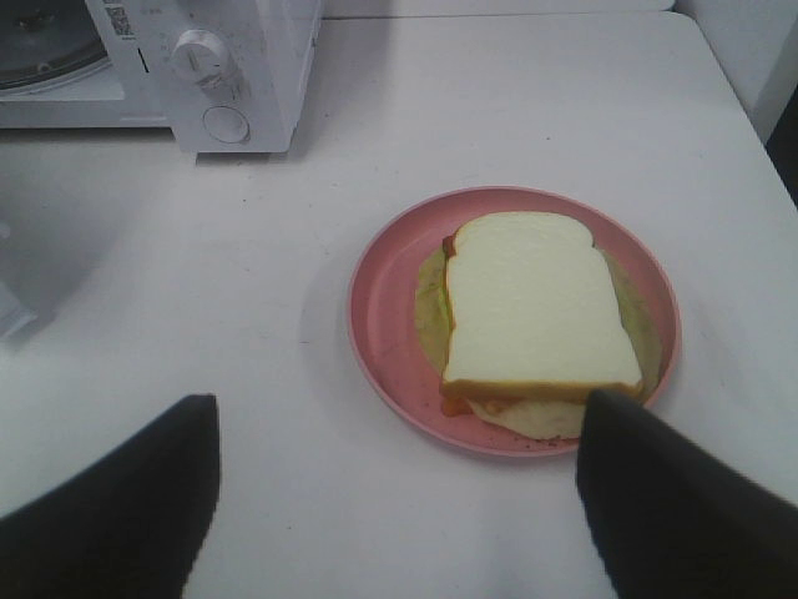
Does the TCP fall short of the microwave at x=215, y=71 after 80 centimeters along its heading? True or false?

False

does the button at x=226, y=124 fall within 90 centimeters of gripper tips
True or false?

True

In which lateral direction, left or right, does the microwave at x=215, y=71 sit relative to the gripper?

In the photo, the microwave at x=215, y=71 is found to the left of the gripper.

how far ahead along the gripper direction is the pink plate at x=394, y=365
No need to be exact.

The forward distance from the fingertips along the gripper's axis to the pink plate at x=394, y=365 is 10 inches.

